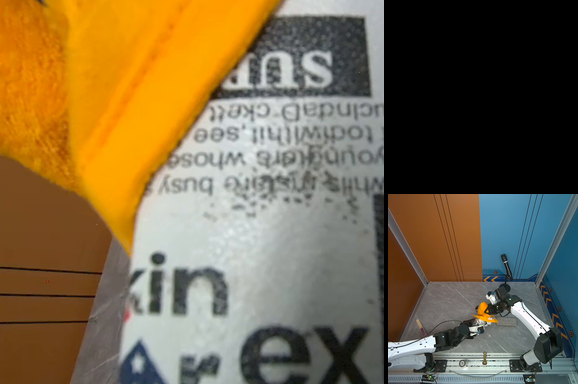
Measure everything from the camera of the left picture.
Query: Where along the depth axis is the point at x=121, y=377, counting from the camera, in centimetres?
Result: 7.0
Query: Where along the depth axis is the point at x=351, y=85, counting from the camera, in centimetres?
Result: 6.8
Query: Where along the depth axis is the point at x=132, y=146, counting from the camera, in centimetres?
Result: 7.9
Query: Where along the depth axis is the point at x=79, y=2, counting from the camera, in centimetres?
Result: 9.4
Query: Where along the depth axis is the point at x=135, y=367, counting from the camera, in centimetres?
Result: 6.8
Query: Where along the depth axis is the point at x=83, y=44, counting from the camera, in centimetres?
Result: 8.9
